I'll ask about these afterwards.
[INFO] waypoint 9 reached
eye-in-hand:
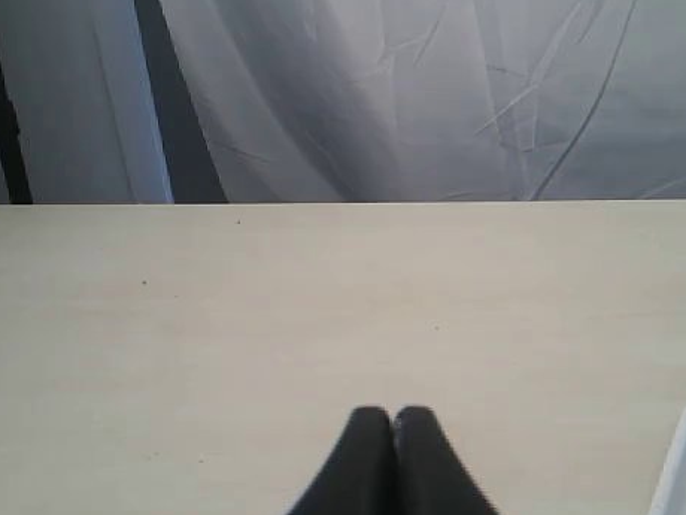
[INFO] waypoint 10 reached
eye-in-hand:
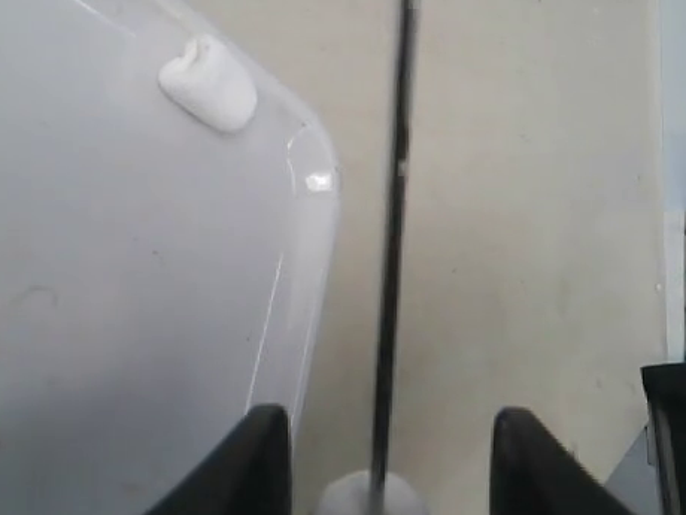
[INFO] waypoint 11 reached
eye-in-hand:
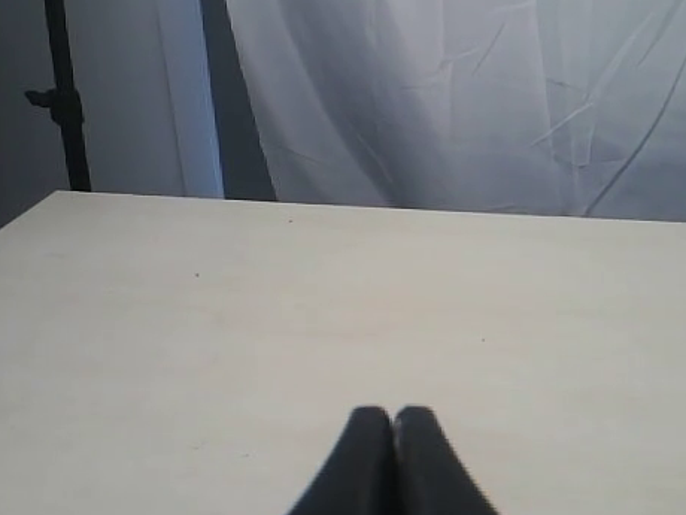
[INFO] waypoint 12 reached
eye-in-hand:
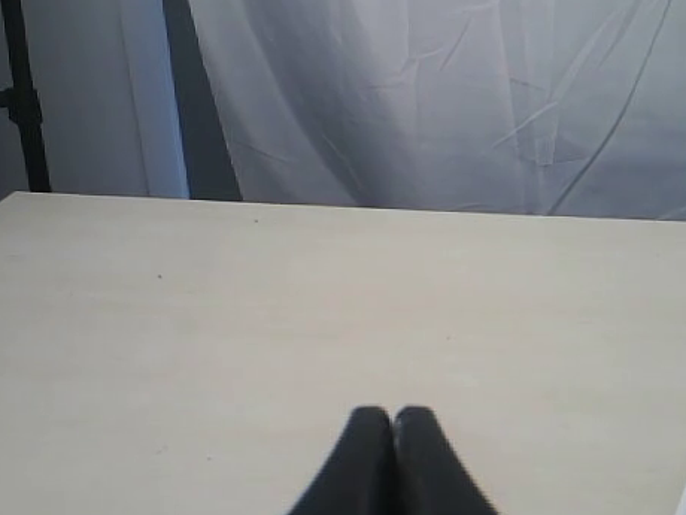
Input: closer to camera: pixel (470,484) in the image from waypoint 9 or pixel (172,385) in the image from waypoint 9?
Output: pixel (470,484) in the image from waypoint 9
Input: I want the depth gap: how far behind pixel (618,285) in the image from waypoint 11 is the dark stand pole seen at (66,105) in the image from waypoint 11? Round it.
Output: roughly 10in
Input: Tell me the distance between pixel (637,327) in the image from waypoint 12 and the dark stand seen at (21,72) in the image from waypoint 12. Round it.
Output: roughly 26in
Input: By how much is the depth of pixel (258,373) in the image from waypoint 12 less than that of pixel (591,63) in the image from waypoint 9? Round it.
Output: 11in
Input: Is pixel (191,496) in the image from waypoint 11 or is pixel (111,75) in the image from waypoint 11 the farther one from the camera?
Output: pixel (111,75) in the image from waypoint 11
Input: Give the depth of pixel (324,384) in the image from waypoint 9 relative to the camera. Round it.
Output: roughly 18in
